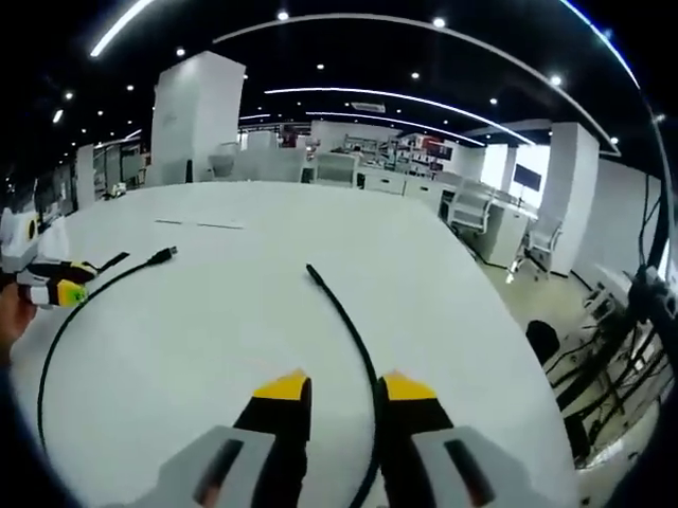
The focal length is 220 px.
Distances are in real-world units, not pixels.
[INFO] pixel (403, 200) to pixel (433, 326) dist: 71 cm
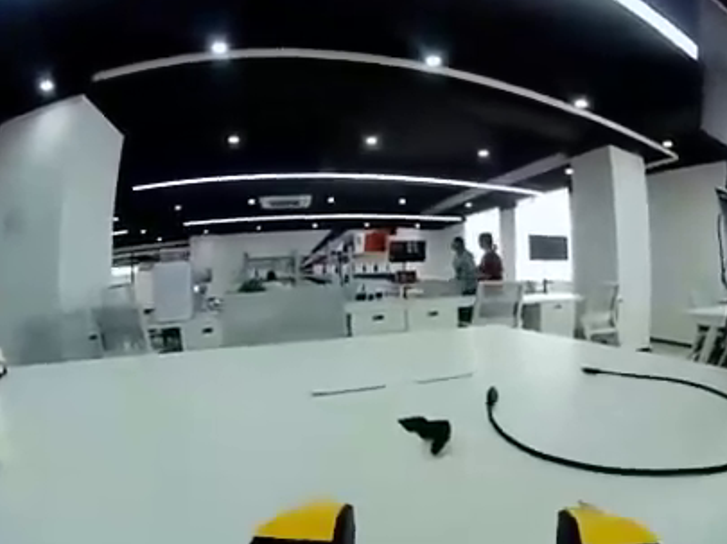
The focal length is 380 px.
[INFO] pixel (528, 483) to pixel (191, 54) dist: 314 cm
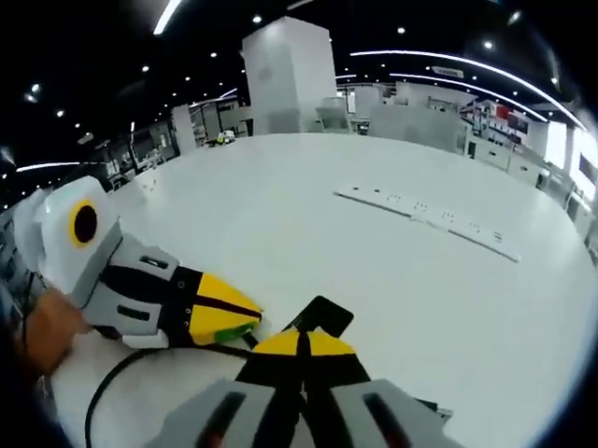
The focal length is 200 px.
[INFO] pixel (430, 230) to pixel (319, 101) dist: 299 cm
